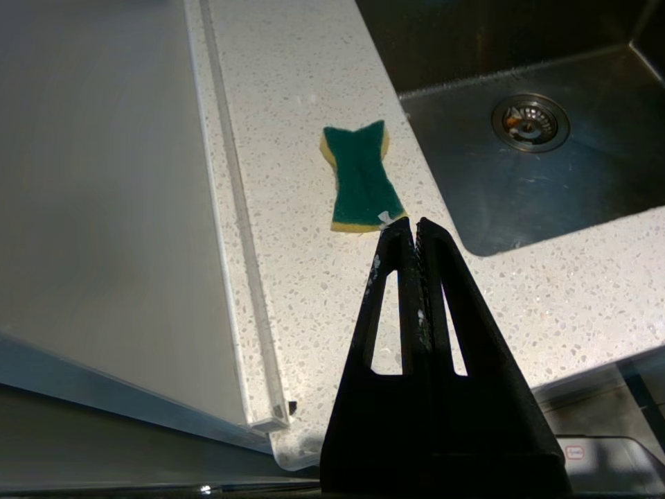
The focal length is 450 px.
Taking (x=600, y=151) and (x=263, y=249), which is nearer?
(x=263, y=249)

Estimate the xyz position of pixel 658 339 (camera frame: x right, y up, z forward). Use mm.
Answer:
(217, -60, 280)

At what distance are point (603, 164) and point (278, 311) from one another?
20.20 inches

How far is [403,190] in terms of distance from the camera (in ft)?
1.16

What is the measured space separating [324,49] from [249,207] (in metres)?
0.19

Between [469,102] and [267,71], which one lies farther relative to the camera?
[469,102]

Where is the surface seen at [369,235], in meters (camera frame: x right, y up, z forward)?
(0.028, 0.011, 0.342)

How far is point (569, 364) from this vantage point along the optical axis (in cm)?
27.9

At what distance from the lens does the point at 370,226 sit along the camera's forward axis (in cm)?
34.1

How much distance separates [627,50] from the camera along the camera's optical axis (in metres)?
0.68

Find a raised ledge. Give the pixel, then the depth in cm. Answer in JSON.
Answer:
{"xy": [237, 207], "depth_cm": 35.0}

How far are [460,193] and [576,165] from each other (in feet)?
0.55

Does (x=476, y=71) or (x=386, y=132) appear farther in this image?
(x=476, y=71)

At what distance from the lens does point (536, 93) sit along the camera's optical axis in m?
0.66

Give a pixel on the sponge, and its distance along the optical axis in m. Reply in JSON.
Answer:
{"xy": [360, 177], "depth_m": 0.361}

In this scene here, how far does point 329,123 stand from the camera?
15.82 inches

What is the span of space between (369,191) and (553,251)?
5.72 inches

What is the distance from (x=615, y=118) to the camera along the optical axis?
2.040ft

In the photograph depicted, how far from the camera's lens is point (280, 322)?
317 mm
